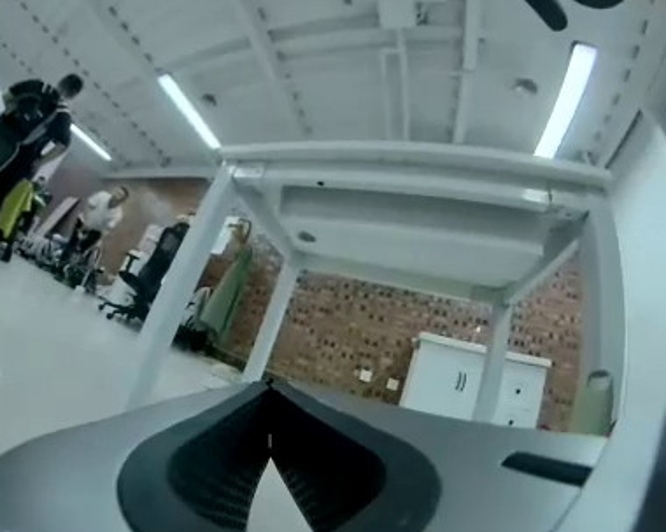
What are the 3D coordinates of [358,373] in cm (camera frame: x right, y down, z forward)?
(24.6, 94.4, 230.8)

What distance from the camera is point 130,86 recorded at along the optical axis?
2.557 m

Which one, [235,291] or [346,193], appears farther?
[235,291]

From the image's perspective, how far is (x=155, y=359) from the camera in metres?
0.409

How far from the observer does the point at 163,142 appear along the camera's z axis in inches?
146.72

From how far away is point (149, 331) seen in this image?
0.414m

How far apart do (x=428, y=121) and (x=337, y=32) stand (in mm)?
1243

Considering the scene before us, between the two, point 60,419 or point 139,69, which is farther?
point 139,69

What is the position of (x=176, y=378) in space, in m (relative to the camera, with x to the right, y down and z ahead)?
(-0.800, 0.625, 1.185)

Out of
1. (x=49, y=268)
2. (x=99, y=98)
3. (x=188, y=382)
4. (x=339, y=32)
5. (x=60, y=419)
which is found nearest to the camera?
(x=60, y=419)

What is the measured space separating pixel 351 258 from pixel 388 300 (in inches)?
68.24

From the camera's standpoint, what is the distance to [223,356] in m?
2.517

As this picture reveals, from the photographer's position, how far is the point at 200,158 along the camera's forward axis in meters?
3.927

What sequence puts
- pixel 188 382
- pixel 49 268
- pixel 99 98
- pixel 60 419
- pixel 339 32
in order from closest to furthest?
pixel 60 419 → pixel 188 382 → pixel 339 32 → pixel 49 268 → pixel 99 98

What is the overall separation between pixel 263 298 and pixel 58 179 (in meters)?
7.113

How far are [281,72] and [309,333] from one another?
264.8cm

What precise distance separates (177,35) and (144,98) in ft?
4.669

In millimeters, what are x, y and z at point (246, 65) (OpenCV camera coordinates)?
(-816, -2158, 2273)

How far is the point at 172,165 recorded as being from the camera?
407.7 cm

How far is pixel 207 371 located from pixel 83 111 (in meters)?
5.332

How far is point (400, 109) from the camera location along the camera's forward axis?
247.0cm

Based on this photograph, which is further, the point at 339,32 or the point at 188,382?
the point at 339,32

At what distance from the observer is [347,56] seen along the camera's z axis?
6.834 ft
